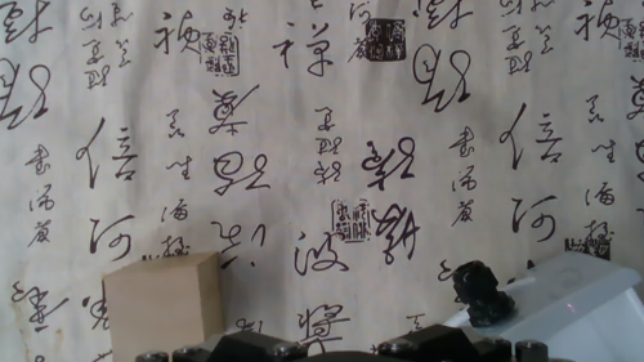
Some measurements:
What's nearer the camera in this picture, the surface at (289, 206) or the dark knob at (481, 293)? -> the dark knob at (481, 293)
